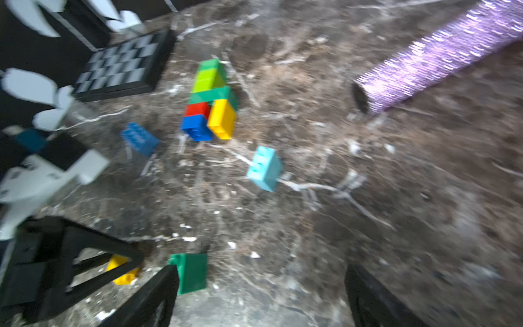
In image space, the end effector points at the narrow yellow brick located at (222, 117) after moving up.
To point right at the blue brick located at (195, 127), I need to shift 8.7 cm left and 2.3 cm up.
The green brick located at (191, 263) sits 11.2 cm from the gripper's fingertips.
Horizontally, the glittery purple microphone located at (404, 67) is offset from the gripper to the right.
The narrow yellow brick located at (222, 117) sits 23.4 cm from the camera.
